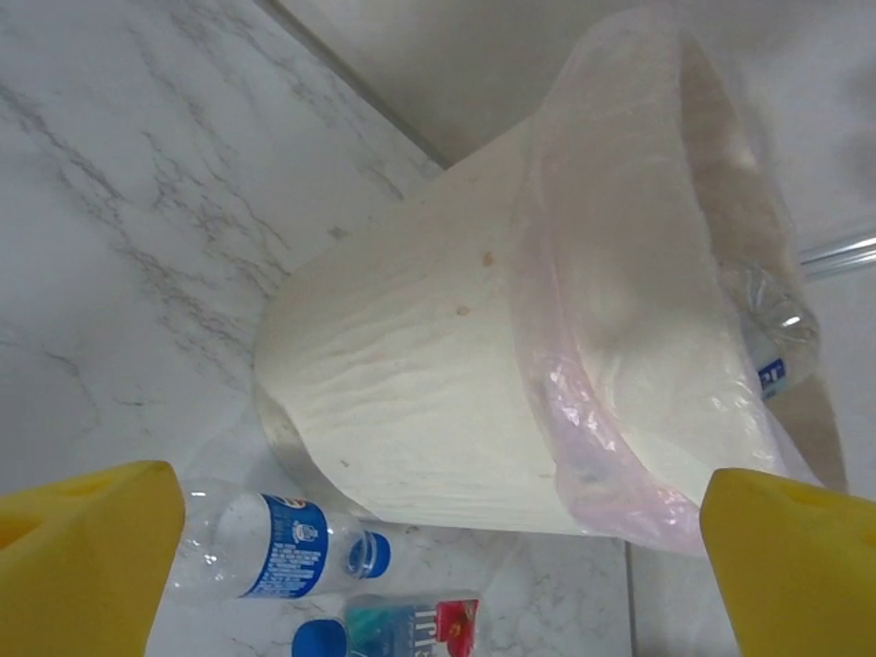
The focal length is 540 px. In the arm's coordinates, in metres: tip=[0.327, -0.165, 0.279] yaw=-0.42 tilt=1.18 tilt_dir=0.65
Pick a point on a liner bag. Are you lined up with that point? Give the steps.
Liner bag: pixel (590, 466)
Spot straight below the gripper: (16, 531)
Offset right in the picture ≈ 0.126 m
Offset up in the picture ≈ 0.026 m
Picture right, in the arm's axes = (cos(yaw), sin(yaw)) = (cos(-0.42), sin(-0.42)) = (0.913, -0.408)
Picture up, in the arm's axes = (-sin(yaw), cos(yaw)) = (0.408, 0.913)
Move = offset right × picture right + offset up × picture up = 0.126 × (0.913, -0.408) + 0.026 × (0.408, 0.913) = (0.126, -0.028) m
Target = tip + move = (0.327, -0.165) + (0.126, -0.028) = (0.453, -0.193) m
Length of the move = √(0.126² + (-0.028)²) = 0.129 m
Lined up (within 0.02 m)? 0.129 ≥ 0.02, so no
